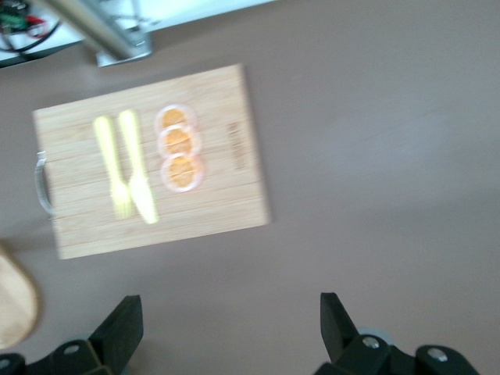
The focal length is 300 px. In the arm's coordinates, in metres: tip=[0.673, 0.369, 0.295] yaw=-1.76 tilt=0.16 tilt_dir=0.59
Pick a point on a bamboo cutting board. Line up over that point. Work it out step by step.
Bamboo cutting board: pixel (228, 201)
Where the gripper would land: (265, 228)
Offset right in the picture: about -0.053 m
Offset up in the picture: about 0.042 m
Picture right, in the arm's axes = (cos(yaw), sin(yaw)) = (cos(-1.76), sin(-1.76)) = (-0.188, -0.982)
Picture up, in the arm's axes = (-sin(yaw), cos(yaw)) = (0.982, -0.188)
Move = offset right * picture right + offset up * picture up = -0.053 * (-0.188, -0.982) + 0.042 * (0.982, -0.188) = (0.051, 0.044) m
Target = tip + move = (0.673, 0.369) + (0.051, 0.044) = (0.724, 0.413) m
Length of the move = sqrt(0.051^2 + 0.044^2) = 0.067 m
Lined up to begin with (within 0.02 m)? 0.067 >= 0.02, so no
